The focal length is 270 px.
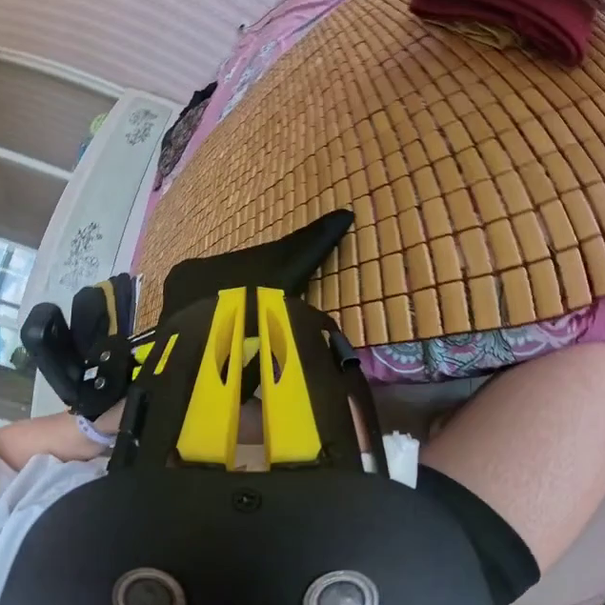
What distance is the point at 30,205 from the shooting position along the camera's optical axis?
1140mm

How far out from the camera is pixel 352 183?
34.2cm

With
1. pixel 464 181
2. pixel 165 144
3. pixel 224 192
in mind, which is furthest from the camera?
pixel 165 144

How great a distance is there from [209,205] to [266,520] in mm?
803

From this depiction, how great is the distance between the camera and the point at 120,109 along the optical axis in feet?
4.918

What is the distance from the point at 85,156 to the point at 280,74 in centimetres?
164.7

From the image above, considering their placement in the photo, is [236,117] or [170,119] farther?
[170,119]

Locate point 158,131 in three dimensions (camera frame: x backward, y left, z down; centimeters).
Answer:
(-170.2, 113.0, -142.4)

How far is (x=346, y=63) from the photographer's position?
1.366ft

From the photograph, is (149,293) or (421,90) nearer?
(421,90)

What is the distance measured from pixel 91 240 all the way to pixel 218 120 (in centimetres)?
110.3

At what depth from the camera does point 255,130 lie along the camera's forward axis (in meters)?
0.641

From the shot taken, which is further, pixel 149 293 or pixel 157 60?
pixel 157 60

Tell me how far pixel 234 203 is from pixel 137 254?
3.886ft

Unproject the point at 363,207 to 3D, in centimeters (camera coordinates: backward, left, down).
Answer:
(-32.0, -7.9, -11.6)

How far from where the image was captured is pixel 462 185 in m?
0.235

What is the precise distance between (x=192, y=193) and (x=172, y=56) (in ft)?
5.961

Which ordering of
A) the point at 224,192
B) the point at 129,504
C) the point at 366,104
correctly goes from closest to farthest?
the point at 129,504 < the point at 366,104 < the point at 224,192

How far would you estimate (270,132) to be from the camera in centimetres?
57.8

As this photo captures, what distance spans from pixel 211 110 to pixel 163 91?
1315 mm

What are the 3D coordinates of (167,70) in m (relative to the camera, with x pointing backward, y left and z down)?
(-1.541, 1.052, -1.997)

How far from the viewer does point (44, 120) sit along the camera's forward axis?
3.863 ft

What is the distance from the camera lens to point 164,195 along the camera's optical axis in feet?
4.380
